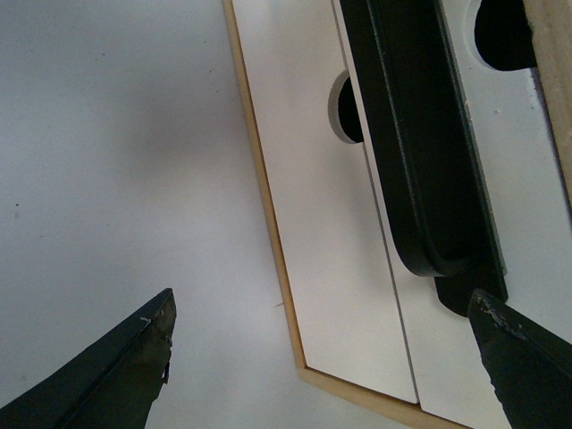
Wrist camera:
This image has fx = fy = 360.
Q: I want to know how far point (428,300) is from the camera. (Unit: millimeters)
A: 162 millimeters
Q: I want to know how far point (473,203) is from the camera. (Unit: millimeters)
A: 135 millimeters
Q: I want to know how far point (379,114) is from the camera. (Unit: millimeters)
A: 128 millimeters
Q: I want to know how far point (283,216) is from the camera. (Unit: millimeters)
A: 258 millimeters
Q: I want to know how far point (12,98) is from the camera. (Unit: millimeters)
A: 202 millimeters
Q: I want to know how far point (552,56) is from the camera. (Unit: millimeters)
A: 112 millimeters
